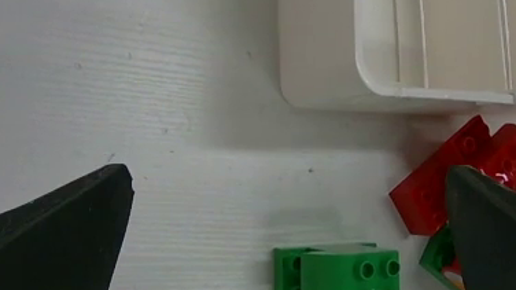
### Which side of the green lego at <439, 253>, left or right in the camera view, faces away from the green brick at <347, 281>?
right

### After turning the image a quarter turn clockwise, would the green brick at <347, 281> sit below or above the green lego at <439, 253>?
above

